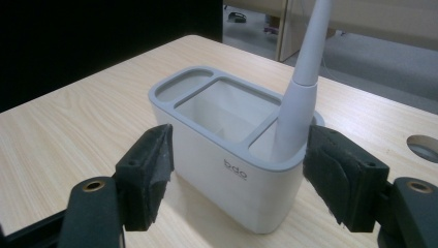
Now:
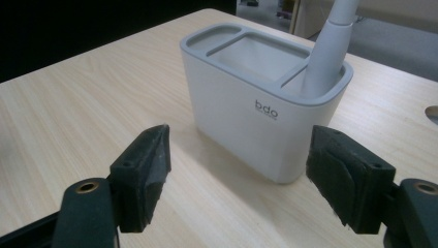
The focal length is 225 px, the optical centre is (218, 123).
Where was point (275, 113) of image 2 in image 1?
[244, 174]
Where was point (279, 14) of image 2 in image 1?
[266, 30]
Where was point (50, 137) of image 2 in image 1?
[18, 187]
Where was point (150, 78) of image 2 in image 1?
[129, 113]
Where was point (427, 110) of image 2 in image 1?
[409, 139]
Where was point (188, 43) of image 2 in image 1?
[157, 92]
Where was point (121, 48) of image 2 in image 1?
[101, 80]
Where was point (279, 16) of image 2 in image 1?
[266, 31]
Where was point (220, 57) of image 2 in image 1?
[191, 105]
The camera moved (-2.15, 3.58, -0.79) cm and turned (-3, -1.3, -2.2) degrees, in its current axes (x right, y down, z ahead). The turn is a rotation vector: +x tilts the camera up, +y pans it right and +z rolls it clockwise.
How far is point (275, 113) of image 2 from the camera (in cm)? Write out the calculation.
In image 1: (244, 174)
Lens distortion: small
With the camera's turn undone = (244, 174) rotated by (3, 1.3, 2.2) degrees = (247, 163)
Shift in y = 163 - 113 = 50 px
Pixels from centre = 163 - 123 = 40 px
Depth = (focal length · move down - pixels from centre · move ahead) / shift = (225 · 3.58 - 40 · (-0.79)) / 50 = (805.5 - (-31.6)) / 50 = 837.1 / 50 = 16.7 cm
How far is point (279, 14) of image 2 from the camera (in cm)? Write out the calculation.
In image 1: (266, 30)
Lens distortion: small
With the camera's turn undone = (266, 30) rotated by (3, 1.3, 2.2) degrees = (276, 17)
Shift in x = 276 - 279 = -3 px, too small to triangulate
Estimated depth ≈ 211.8 cm
